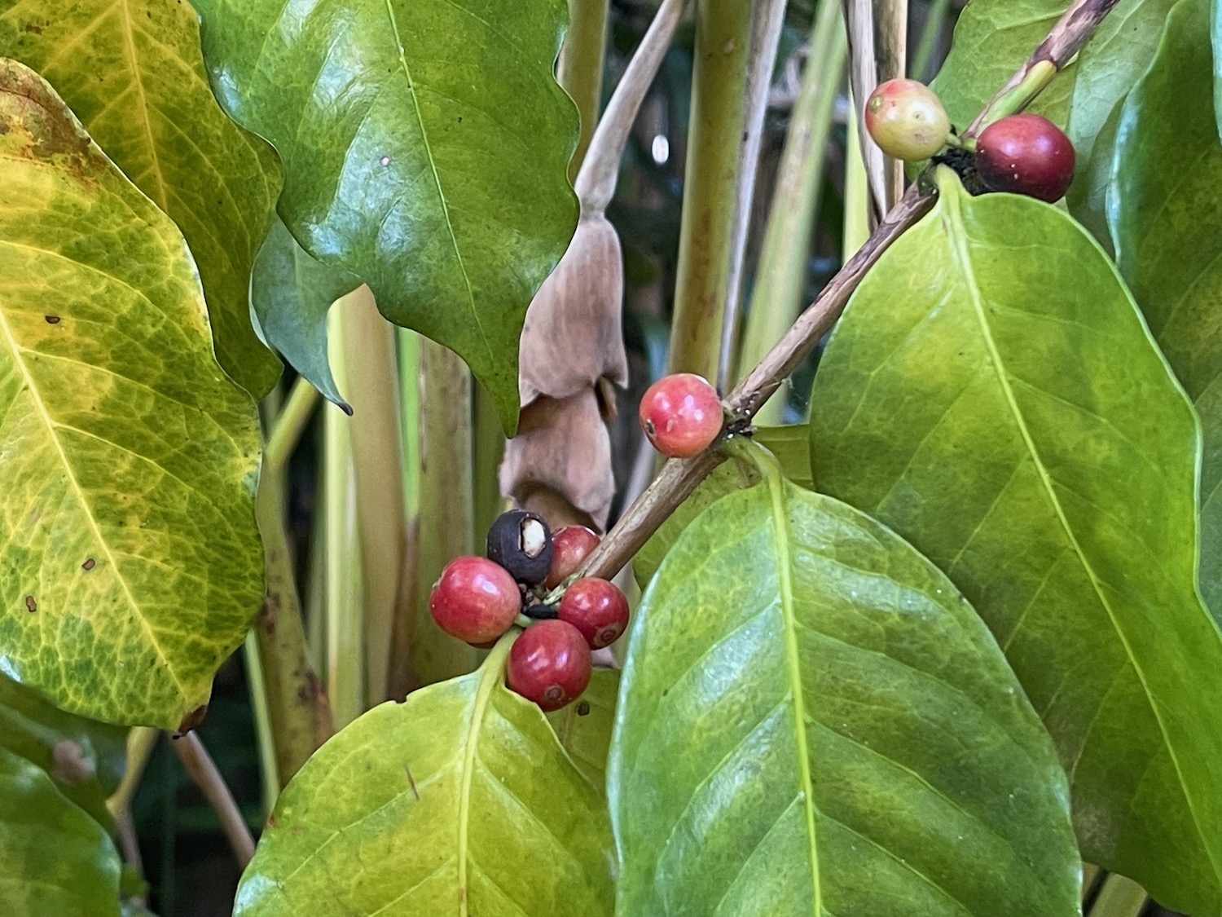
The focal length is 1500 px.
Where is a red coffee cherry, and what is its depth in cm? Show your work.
Pixel: (1026, 156)
Edges: (977, 139), (1072, 173)
Span in the image = √((1072 − 977)² + (173 − 139)²) = 101 px
Real span ≈ 1.4 cm
Distance = focal length × real span ÷ span in the image = 1500 × 1.4 ÷ 101 = 20.8 cm
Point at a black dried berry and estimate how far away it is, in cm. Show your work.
Pixel: (520, 545)
Edges: (503, 513), (540, 582)
Span in the image = √((540 − 503)² + (582 − 513)²) = 78 px
Real span ≈ 1.2 cm
Distance = focal length × real span ÷ span in the image = 1500 × 1.2 ÷ 78 = 23.1 cm
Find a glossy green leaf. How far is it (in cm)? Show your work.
Pixel: (297, 306)
Edges: (275, 220), (344, 408)
Span in the image = √((344 − 275)² + (408 − 220)²) = 200 px
Real span ≈ 3.4 cm
Distance = focal length × real span ÷ span in the image = 1500 × 3.4 ÷ 200 = 25.5 cm
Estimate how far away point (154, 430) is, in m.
0.21
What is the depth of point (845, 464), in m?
0.22
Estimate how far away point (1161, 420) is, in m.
0.20
